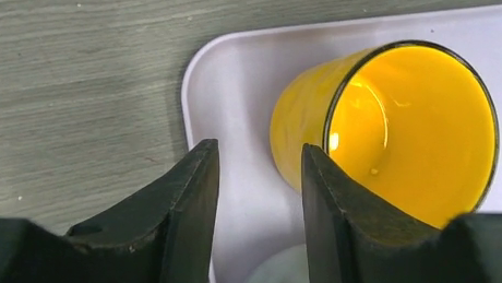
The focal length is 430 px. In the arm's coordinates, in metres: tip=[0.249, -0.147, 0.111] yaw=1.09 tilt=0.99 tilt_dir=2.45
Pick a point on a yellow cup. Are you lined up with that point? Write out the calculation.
Yellow cup: pixel (401, 111)
Spot straight below the gripper: (206, 143)
Error right in the picture ~ 0.109 m
Error up in the picture ~ 0.020 m
Picture right, in the arm's axes = (cos(yaw), sin(yaw)) = (cos(1.09), sin(1.09)) = (0.462, 0.887)
Picture up, in the arm's axes = (-sin(yaw), cos(yaw)) = (-0.887, 0.462)
Move = error right * picture right + error up * picture up = 0.109 * (0.462, 0.887) + 0.020 * (-0.887, 0.462) = (0.033, 0.106) m
Goal = tip + move = (0.249, -0.147) + (0.033, 0.106) = (0.282, -0.041) m
Distance to move = sqrt(0.033**2 + 0.106**2) = 0.111 m
Lined up (within 0.02 m)? 0.111 >= 0.02, so no
